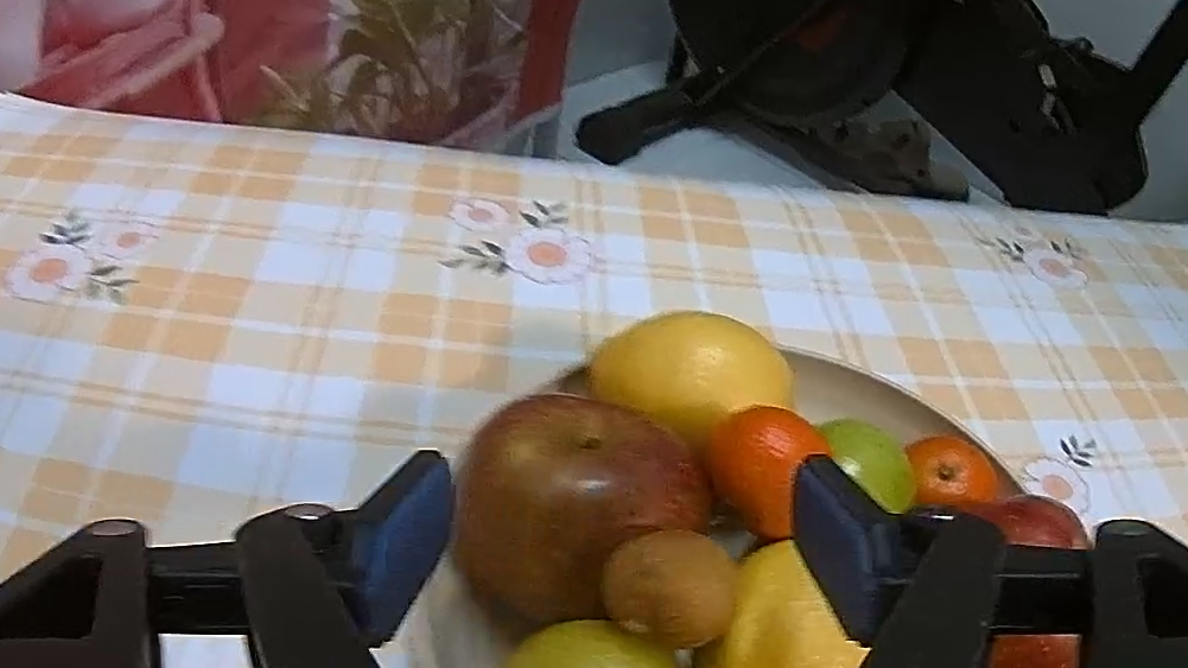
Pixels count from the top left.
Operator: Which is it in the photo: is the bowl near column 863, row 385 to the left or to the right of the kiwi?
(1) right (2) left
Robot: 1
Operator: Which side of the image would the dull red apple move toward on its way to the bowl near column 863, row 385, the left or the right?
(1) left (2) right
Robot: 2
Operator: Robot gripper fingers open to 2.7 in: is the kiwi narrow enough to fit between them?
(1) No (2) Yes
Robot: 2
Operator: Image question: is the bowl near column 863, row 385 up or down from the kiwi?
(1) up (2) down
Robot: 1
